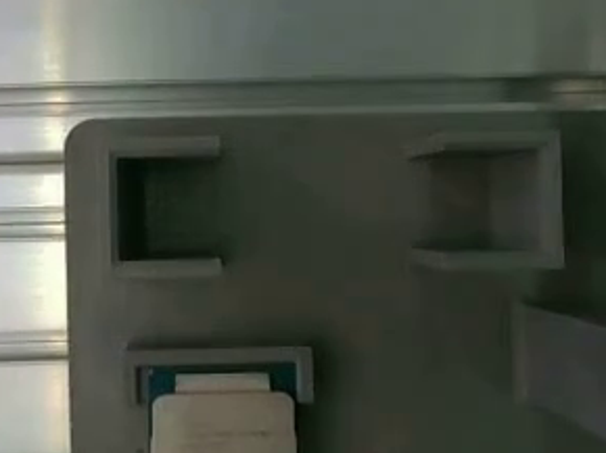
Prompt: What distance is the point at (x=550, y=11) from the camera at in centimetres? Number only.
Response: 27.7

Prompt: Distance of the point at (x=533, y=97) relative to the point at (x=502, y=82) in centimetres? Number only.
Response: 1.2

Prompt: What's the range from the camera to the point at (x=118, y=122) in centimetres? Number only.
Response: 25.3

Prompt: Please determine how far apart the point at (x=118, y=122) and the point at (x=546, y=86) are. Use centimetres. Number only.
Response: 14.0

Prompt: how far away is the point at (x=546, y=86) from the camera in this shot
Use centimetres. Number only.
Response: 27.9

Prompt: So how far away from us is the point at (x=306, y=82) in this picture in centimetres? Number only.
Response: 26.7

